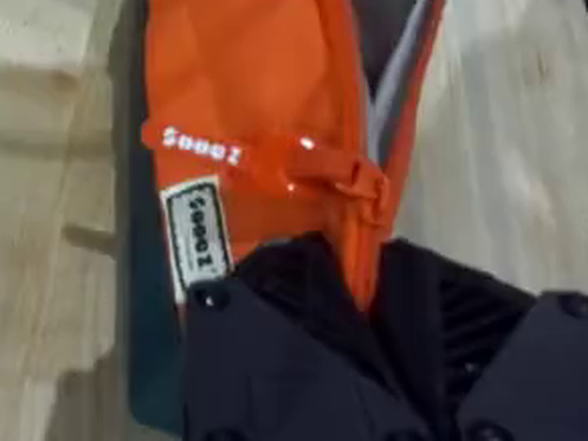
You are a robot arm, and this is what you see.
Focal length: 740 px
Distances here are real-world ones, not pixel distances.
the spot at pixel (128, 383) to the spot at pixel (281, 409) dist: 12 cm.
viewer distance to the spot at pixel (405, 146): 22 cm.
the spot at pixel (108, 1) ↔ the spot at pixel (188, 257) distance: 17 cm.
lens-to-spot at pixel (188, 257) distance: 19 cm.
straight-line distance the spot at pixel (172, 59) to the spot at pixel (55, 270): 9 cm.
